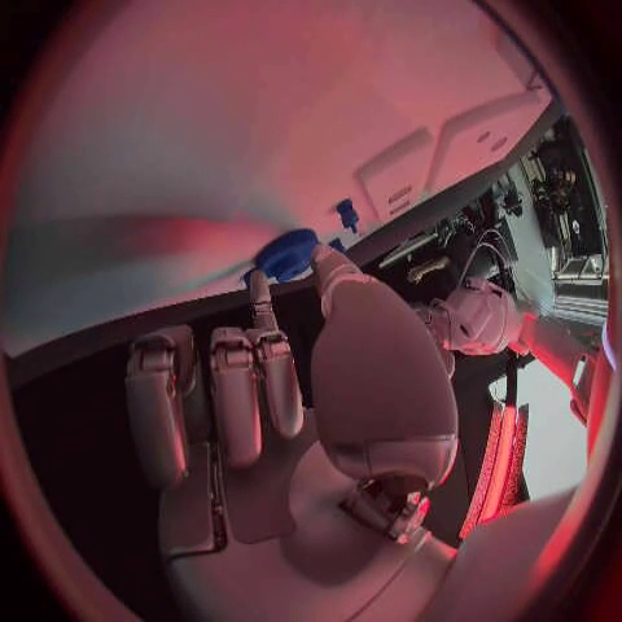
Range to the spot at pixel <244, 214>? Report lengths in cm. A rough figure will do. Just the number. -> 9
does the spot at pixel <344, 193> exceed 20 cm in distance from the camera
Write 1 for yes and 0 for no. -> 0
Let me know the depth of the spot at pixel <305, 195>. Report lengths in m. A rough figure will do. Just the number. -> 0.10
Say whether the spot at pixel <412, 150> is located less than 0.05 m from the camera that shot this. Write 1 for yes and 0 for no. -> 0
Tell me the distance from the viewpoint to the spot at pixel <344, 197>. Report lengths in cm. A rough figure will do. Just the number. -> 12
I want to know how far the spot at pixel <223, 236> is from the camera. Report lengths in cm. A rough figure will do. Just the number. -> 10
